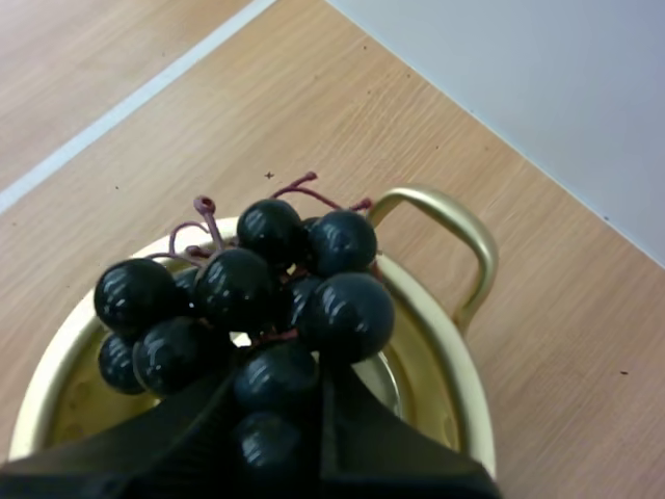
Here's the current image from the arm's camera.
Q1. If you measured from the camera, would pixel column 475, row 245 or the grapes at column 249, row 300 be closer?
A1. Going with the grapes at column 249, row 300.

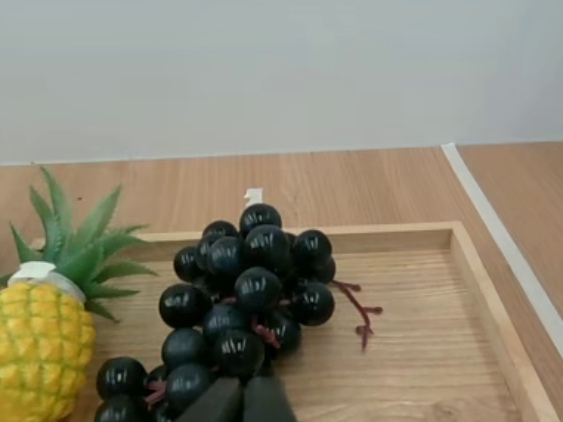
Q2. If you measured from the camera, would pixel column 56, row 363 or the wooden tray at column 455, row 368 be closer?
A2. Going with pixel column 56, row 363.

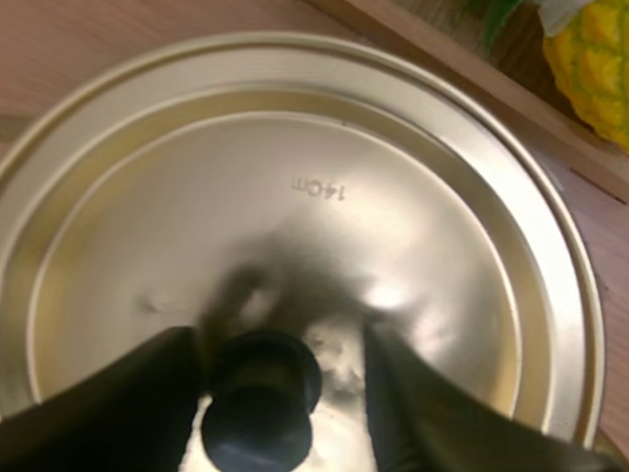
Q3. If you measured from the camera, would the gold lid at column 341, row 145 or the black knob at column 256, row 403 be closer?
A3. Going with the black knob.

